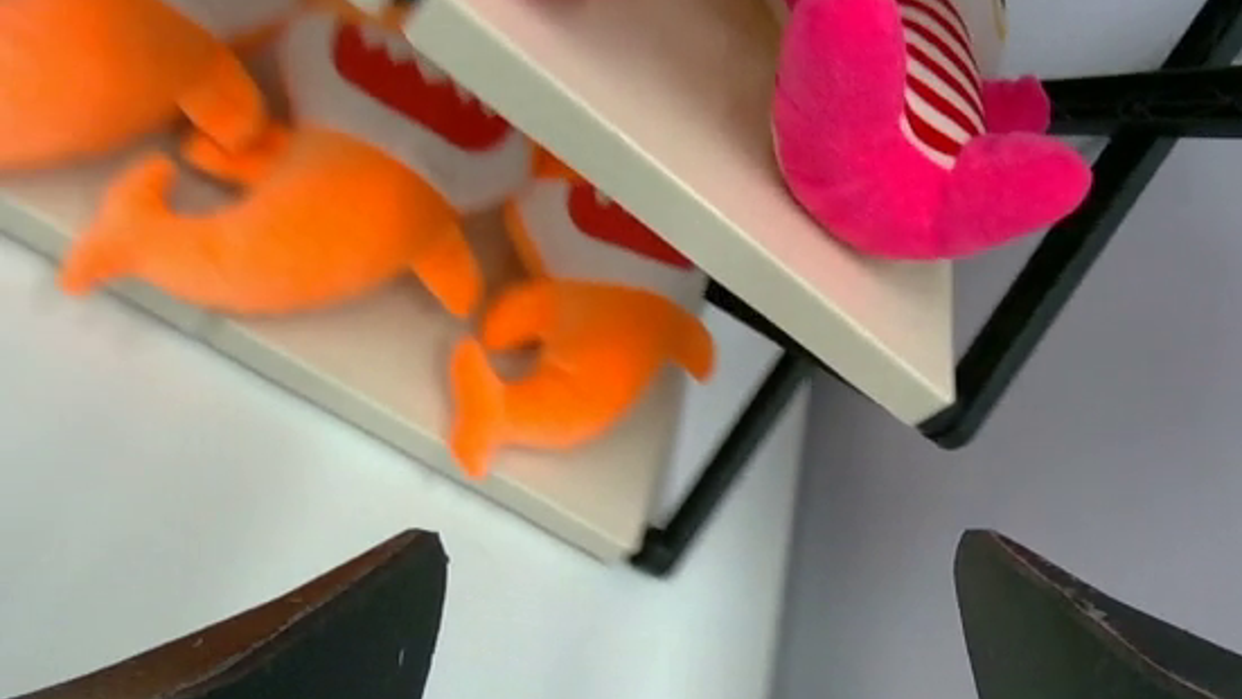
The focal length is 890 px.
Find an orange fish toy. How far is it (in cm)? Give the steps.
Location: (357, 197)
Edge pixels: (283, 312), (322, 12)
Size in pixels = √((322 - 283)² + (312 - 12)²) = 303 px
True size ≈ 13.0 cm
Distance = focal length × true size / size in pixels = 890 × 13.0 / 303 = 38.2 cm
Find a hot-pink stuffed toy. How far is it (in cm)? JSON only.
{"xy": [918, 156], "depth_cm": 28.7}
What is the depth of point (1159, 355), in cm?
48.7
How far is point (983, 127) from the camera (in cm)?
31.1
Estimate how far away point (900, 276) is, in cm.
34.7
